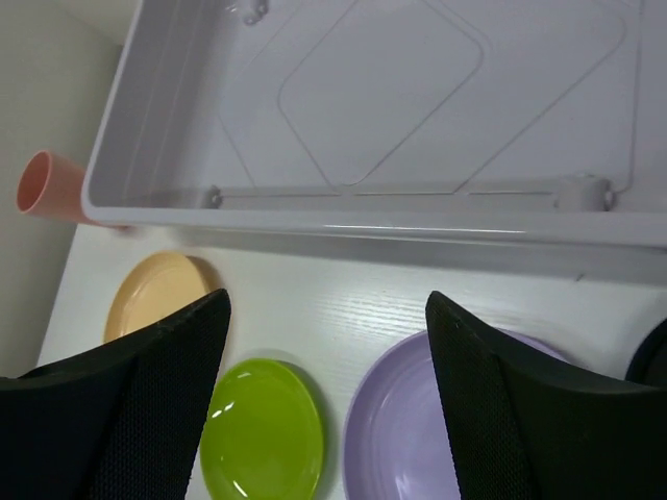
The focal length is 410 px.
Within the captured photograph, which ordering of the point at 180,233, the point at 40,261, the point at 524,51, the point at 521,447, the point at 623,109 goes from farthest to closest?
1. the point at 40,261
2. the point at 180,233
3. the point at 524,51
4. the point at 623,109
5. the point at 521,447

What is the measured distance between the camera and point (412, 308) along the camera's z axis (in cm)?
34.5

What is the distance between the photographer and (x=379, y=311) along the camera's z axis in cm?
36.0

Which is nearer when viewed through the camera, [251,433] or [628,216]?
[628,216]

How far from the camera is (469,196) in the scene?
33.7 centimetres

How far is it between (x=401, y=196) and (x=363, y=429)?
202mm

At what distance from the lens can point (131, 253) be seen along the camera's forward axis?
1.923 ft

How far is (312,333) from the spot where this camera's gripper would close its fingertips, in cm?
25.1

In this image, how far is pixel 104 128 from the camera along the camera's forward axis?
50.8cm

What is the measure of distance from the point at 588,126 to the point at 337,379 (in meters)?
0.287

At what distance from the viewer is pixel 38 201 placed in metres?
0.502

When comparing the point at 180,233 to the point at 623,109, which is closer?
the point at 623,109

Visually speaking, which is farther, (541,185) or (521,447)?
(541,185)

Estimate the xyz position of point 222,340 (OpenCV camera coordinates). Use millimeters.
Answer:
(-42, 33, 143)

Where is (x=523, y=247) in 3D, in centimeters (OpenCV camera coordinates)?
(13.7, 0.0, 30.8)

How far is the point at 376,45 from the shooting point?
431 millimetres

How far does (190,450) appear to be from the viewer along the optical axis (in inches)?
4.44

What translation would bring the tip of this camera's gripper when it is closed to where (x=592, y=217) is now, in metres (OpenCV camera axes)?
(0.124, -0.033, 0.043)

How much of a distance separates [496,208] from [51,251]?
0.757m

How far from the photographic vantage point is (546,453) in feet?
0.202

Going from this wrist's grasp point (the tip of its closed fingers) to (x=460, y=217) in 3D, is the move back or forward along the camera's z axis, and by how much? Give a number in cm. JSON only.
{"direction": "forward", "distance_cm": 7.9}

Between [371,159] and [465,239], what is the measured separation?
19.2 centimetres

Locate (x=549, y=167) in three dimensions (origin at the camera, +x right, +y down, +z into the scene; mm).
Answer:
(157, -61, 308)

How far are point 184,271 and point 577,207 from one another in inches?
16.58

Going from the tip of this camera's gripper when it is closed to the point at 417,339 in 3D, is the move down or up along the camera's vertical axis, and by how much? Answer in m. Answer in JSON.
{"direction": "down", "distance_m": 0.052}

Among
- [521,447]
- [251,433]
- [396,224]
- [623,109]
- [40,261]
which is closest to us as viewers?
[521,447]

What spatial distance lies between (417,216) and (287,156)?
25.7 centimetres
